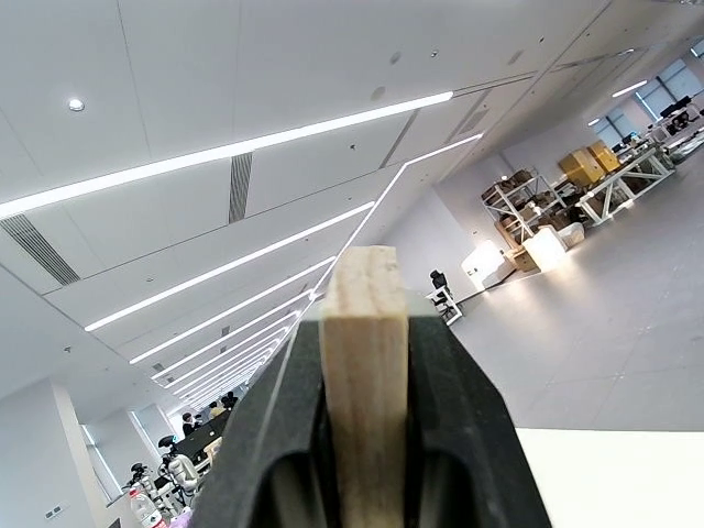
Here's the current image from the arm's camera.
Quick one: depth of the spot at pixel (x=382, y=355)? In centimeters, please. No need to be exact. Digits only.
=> 6
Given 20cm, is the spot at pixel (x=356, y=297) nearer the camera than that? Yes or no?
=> Yes
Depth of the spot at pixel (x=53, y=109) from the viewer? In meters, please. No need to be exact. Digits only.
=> 1.58
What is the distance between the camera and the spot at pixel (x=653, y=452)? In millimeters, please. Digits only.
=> 429
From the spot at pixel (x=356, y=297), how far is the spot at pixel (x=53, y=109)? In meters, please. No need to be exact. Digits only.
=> 2.28
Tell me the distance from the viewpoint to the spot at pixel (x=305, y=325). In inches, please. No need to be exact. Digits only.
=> 3
